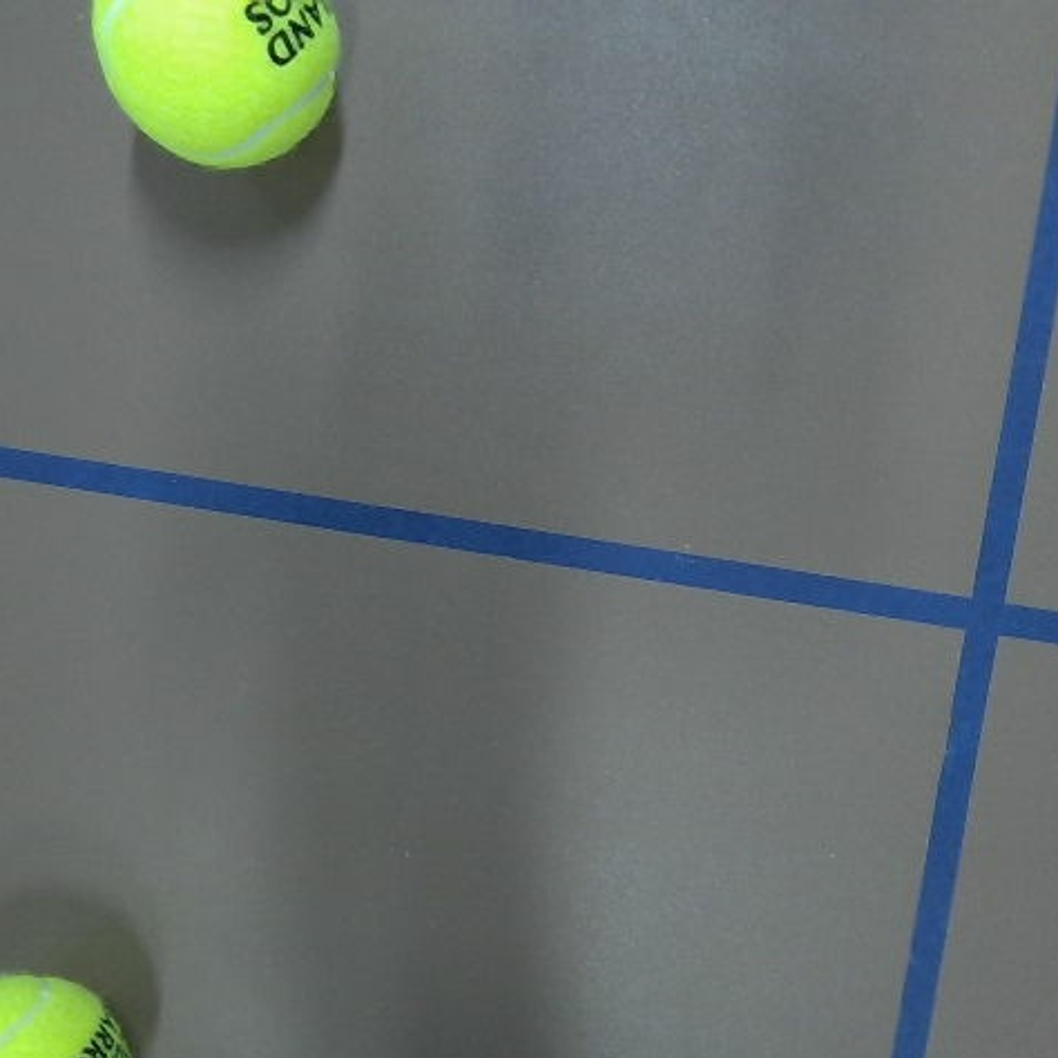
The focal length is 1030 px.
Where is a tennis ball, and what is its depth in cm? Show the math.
Pixel: (226, 79)
Endpoints: (108, 83), (335, 83)
Span in pixels = 335 − 108 = 227 px
Real span ≈ 6.4 cm
Depth = focal length × real span ÷ span in pixels = 1030 × 6.4 ÷ 227 = 29.0 cm
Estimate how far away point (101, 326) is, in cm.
34.2
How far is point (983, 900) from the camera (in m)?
0.324
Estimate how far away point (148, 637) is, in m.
0.342
